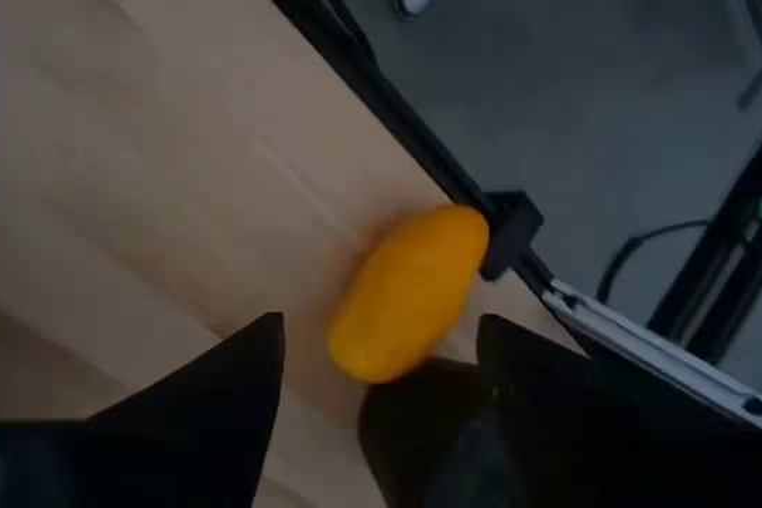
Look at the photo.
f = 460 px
I need to know whether the yellow squash @ (404, 302) is less than 8 cm from the hand's fingertips. (Y/N)
=> N.
